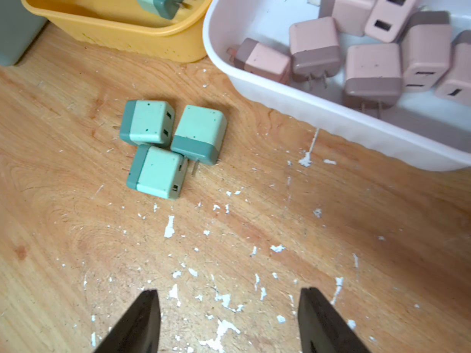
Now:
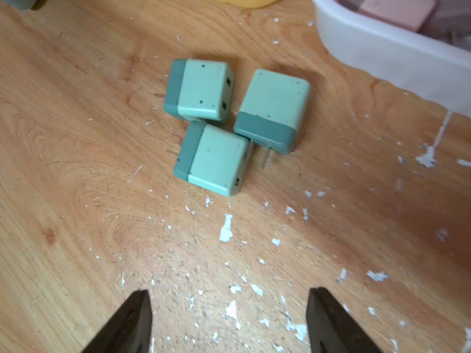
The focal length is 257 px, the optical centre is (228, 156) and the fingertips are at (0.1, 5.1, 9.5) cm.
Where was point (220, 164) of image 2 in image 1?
[160, 174]
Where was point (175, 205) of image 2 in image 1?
[130, 213]
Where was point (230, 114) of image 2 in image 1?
[170, 138]
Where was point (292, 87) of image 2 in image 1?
[210, 116]
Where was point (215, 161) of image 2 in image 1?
[157, 173]
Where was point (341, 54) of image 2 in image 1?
[245, 94]
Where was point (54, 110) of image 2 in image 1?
[30, 145]
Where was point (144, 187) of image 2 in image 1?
[104, 202]
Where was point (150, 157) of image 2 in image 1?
[110, 177]
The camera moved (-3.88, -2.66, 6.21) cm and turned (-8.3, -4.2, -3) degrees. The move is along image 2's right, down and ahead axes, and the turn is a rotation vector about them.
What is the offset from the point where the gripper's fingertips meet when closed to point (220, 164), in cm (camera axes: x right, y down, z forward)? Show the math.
In image 1: (160, 174)
Lens distortion: small
Without the rotation = (160, 174) rotated by (8.3, 4.2, 3) degrees = (180, 134)
Parallax in x = 180 - 220 = -40 px
Pixels from centre = 180 - 228 = -48 px
Depth = (focal length × move right - pixels from centre × move ahead) / parallax = (257 × (-3.88) - (-48) × 6.21) / (-40) = (-997.16 - (-298.08)) / (-40) = -699.08 / (-40) = 17.5 cm
Right of the camera = (x - centre x) × depth / focal length = (220 - 228) × 17.5 / 257 = -0.5 cm
Down from the camera = (y - centre y) × depth / focal length = (164 - 156) × 17.5 / 257 = 0.5 cm
Offset = (right, down, depth) - fingertips = (-0.5, 0.5, 17.5) - (0.1, 5.1, 9.5) = (-0.6, -4.6, 8.0) cm
Between the fingers? no
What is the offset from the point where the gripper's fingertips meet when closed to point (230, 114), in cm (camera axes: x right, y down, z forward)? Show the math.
In image 1: (170, 138)
Lens distortion: small
Without the rotation = (170, 138) rotated by (8.3, 4.2, 3) degrees = (191, 98)
Parallax in x = 191 - 230 = -39 px
Pixels from centre = 191 - 228 = -37 px
Depth = (focal length × move right - pixels from centre × move ahead) / parallax = (257 × (-3.88) - (-37) × 6.21) / (-39) = (-997.16 - (-229.77)) / (-39) = -767.39 / (-39) = 19.7 cm
Right of the camera ≈ 0.2 cm
Down from the camera ≈ -3.0 cm
Offset = (right, down, depth) - fingertips = (0.2, -3.0, 19.7) - (0.1, 5.1, 9.5) = (0.1, -8.1, 10.2) cm
Between the fingers? no
